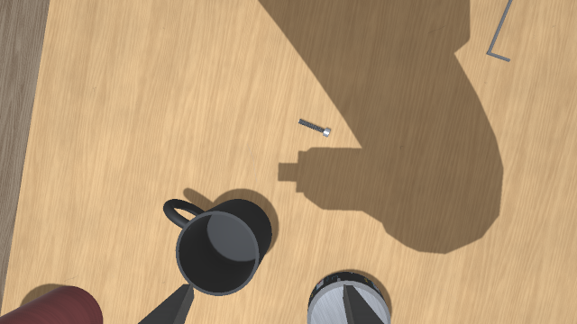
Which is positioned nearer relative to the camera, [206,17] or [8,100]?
[206,17]

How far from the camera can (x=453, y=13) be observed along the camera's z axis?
1.169 feet

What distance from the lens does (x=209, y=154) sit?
387 mm

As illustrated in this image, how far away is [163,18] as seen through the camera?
38.7 cm

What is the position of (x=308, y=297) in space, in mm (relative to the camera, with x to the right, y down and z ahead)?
(23, 153, 381)

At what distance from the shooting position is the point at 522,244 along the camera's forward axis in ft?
1.170

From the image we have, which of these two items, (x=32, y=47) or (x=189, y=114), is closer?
(x=189, y=114)

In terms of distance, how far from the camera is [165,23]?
1.270 feet

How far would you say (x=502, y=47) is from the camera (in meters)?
0.353

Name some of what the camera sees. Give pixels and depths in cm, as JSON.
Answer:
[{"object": "can", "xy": [332, 301], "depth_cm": 34.3}, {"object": "bolt", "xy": [318, 129], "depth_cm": 36.7}, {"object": "mug", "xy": [220, 244], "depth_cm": 38.5}, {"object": "hex key", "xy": [497, 33], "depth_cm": 35.0}]

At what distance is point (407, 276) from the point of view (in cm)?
36.9

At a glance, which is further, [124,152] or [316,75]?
[124,152]

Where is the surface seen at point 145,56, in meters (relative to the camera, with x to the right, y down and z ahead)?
(-0.165, -0.123, 0.391)

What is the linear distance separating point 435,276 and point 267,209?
0.198 m

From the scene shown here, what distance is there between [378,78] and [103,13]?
32.5 cm

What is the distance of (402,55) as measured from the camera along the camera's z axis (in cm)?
36.3

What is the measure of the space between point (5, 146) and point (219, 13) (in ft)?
3.678

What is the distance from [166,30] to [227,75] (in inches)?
3.51
